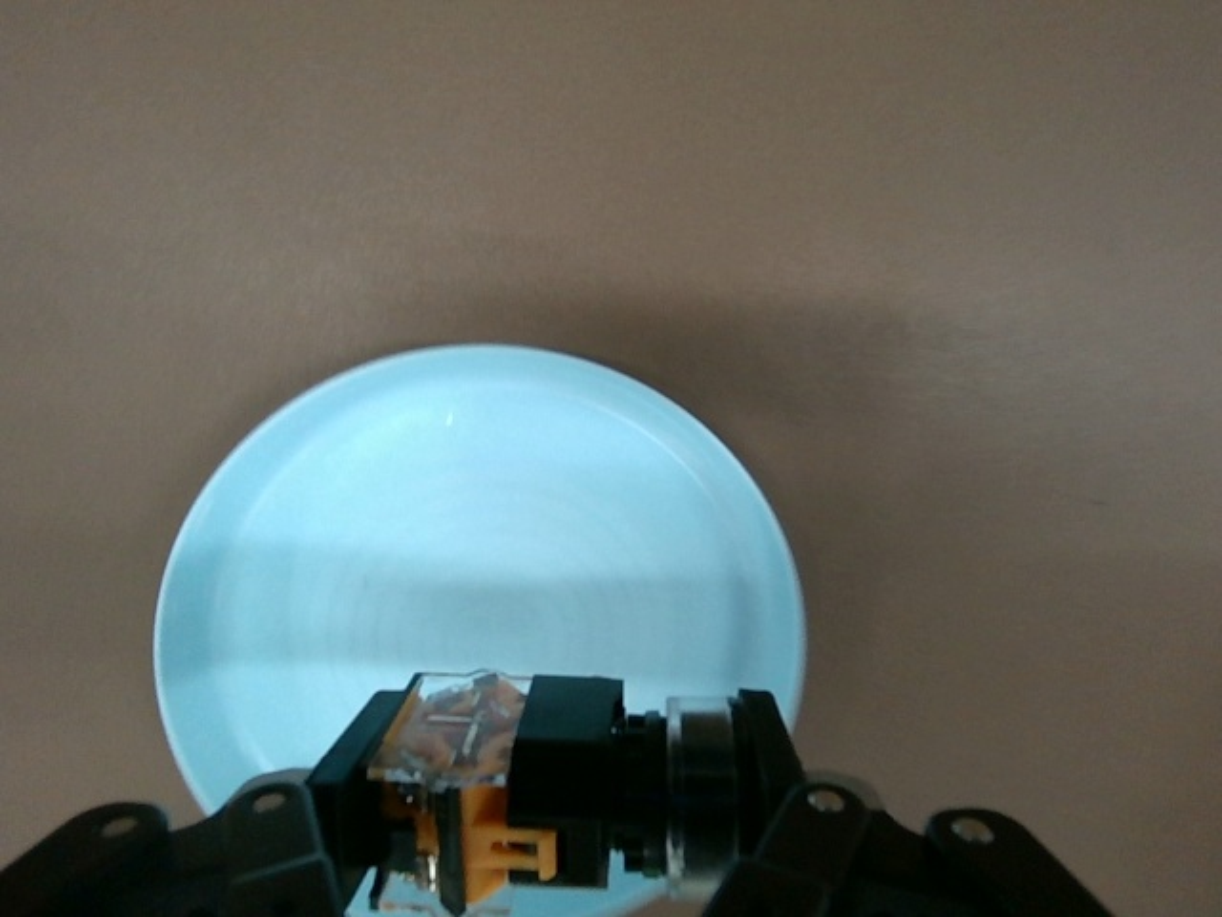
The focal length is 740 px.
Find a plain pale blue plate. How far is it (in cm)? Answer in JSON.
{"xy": [516, 511], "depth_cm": 21.8}
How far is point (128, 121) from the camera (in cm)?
19.3
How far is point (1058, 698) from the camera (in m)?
0.258
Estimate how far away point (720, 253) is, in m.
0.216
